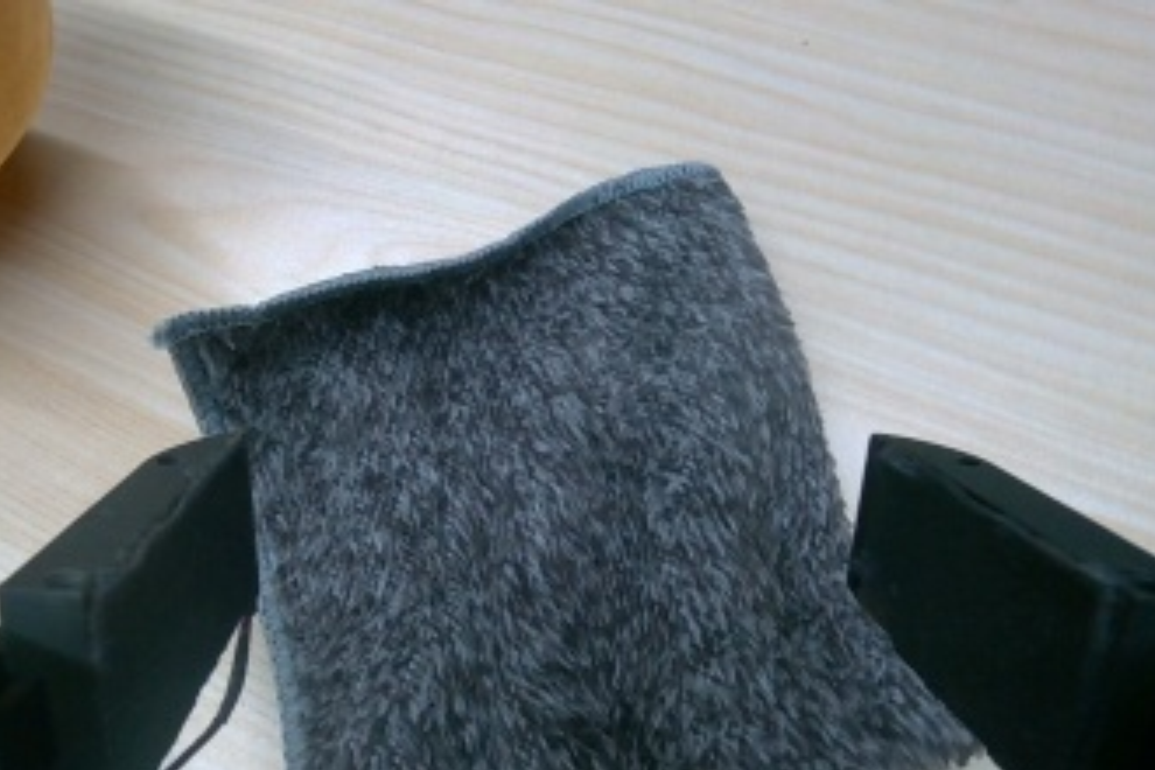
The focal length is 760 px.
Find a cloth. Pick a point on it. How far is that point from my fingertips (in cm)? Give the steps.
Where the fingertips would meet: pixel (544, 478), depth ~ 11.2 cm
Cloth: pixel (533, 421), depth ~ 16.4 cm
Forward = object depth - fingertip depth = 16.4 - 11.2 = 5.2 cm
Right of the fingertips ~ 0.2 cm
Down from the fingertips ~ -0.8 cm
Distance = sqrt(forward**2 + right**2 + down**2) = sqrt(5.2**2 + 0.2**2 + (-0.8)**2) = 5.3 cm
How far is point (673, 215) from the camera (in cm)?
18.6
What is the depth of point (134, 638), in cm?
6.9
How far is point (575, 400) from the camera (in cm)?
16.7
